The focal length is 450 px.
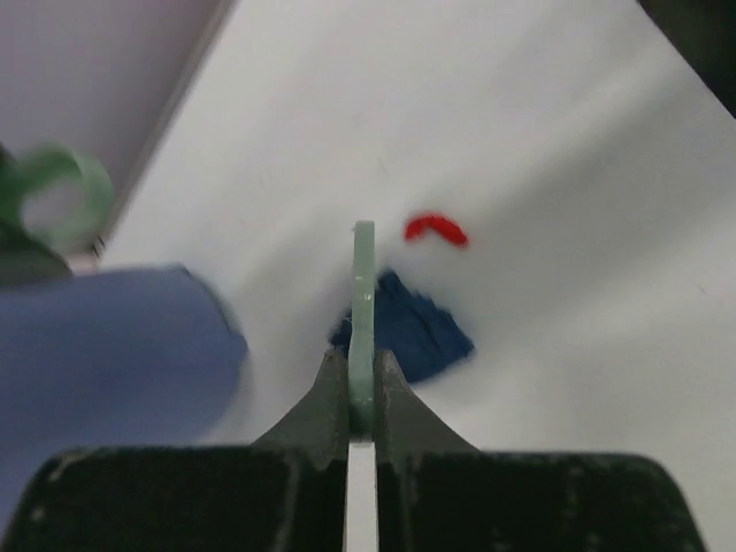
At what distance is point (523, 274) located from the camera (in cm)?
29.5

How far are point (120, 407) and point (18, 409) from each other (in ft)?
0.235

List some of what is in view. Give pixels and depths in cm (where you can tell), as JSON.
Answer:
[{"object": "dark blue wad", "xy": [408, 328], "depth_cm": 35.2}, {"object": "brush", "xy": [365, 289]}]

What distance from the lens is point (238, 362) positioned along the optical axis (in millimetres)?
483

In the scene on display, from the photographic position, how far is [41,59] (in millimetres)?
424

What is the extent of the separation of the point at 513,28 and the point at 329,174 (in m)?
0.170

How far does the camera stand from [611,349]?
0.899 feet

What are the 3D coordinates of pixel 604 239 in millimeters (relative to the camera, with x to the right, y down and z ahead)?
(137, -23, 263)

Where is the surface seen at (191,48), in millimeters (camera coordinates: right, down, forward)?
(-195, -249, 481)

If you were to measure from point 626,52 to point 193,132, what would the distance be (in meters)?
0.391

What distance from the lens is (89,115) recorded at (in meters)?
0.508

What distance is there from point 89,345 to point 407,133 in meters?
0.303

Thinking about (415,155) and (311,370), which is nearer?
(415,155)

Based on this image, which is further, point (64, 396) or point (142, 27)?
point (142, 27)

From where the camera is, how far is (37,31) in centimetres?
40.0

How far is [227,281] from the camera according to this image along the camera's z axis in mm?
483

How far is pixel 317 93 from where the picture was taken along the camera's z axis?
1.175 feet

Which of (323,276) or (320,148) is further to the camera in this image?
(323,276)
